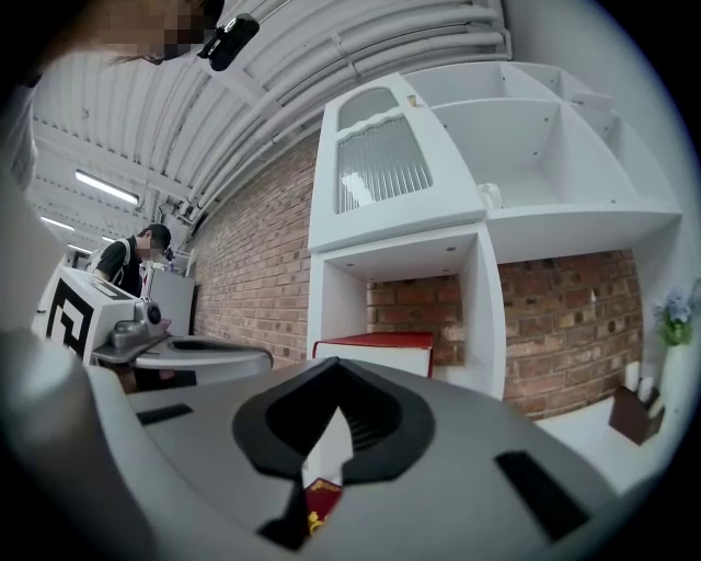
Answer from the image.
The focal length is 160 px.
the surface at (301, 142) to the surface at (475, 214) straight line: 1.488 meters
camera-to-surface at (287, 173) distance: 1.061 meters
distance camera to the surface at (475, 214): 0.177 meters
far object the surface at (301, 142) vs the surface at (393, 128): the surface at (301, 142)
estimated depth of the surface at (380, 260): 0.297 meters
